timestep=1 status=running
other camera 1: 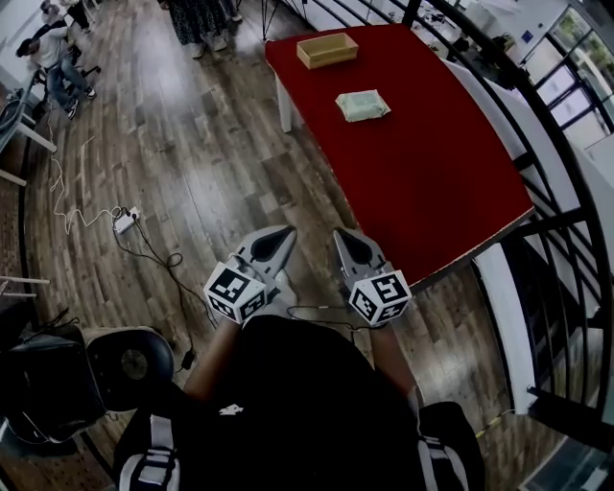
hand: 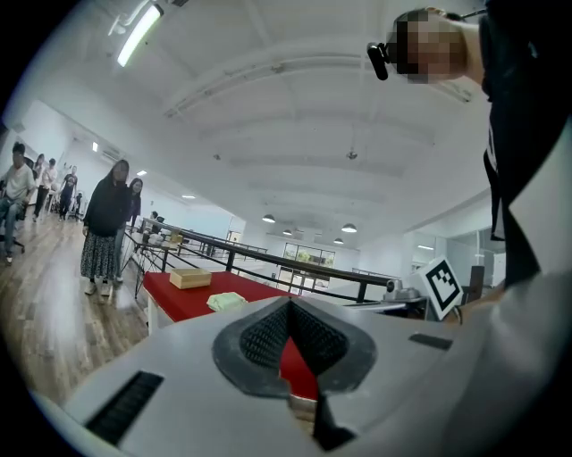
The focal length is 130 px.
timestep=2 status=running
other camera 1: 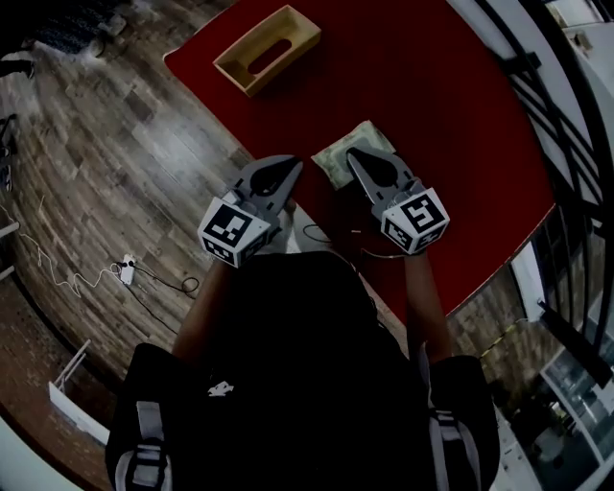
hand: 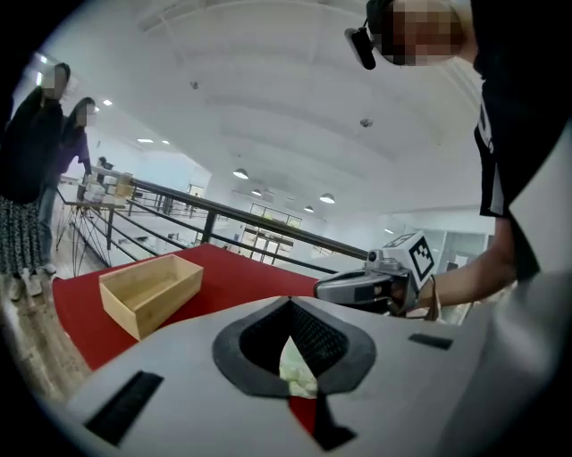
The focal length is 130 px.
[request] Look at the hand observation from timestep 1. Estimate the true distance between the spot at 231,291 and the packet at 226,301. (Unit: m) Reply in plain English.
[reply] Estimated: 0.32m.
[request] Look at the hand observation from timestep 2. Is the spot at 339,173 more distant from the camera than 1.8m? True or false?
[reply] True
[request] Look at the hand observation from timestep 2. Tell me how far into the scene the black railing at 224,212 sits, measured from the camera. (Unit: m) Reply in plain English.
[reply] Close to 0.93m.
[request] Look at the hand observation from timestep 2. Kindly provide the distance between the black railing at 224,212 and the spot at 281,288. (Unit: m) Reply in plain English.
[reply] Close to 0.68m.
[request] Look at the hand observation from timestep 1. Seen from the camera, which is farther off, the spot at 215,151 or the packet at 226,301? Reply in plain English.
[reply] The spot at 215,151 is further away.
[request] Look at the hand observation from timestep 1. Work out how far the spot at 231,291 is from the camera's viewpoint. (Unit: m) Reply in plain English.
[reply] About 0.82m from the camera.
